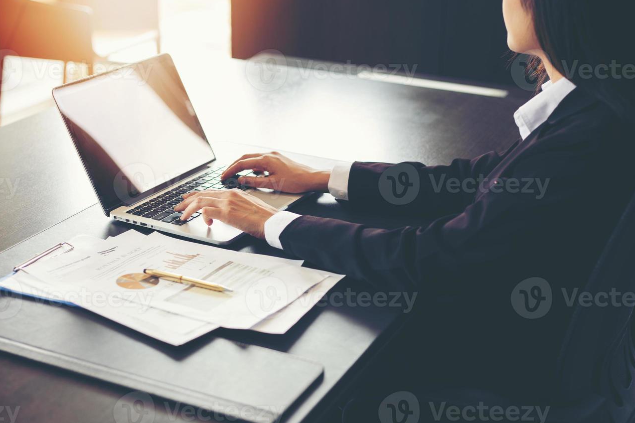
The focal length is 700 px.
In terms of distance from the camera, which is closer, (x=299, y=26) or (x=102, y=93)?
(x=102, y=93)

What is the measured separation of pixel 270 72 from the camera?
2.06 metres

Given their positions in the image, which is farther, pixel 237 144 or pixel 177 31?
pixel 177 31

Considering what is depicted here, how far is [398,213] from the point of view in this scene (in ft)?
4.15

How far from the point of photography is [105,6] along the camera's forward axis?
383cm

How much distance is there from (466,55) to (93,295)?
8.07ft

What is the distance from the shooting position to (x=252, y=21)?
3.51 meters

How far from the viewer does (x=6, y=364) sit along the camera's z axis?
2.69 feet

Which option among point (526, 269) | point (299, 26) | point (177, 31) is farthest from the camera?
point (177, 31)

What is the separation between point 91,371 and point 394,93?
1.29m

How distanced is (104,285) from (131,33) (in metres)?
2.93

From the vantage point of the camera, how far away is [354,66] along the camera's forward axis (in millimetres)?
2117

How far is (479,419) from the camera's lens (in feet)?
3.29

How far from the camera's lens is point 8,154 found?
1.49 metres

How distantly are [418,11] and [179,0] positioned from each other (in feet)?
11.0

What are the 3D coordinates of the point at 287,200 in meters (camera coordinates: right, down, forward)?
(-0.05, -0.02, 1.27)

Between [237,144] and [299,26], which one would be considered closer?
[237,144]

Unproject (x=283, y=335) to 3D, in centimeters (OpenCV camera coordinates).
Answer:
(-4, 16, 89)

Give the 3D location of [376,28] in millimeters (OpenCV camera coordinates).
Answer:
(268, -839, 3214)

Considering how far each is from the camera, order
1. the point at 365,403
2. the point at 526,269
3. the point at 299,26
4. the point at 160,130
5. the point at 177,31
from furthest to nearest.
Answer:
the point at 177,31
the point at 299,26
the point at 160,130
the point at 365,403
the point at 526,269

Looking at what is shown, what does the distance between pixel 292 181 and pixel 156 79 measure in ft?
1.13

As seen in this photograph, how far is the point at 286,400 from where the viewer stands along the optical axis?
2.47 feet

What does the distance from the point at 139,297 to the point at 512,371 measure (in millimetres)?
550
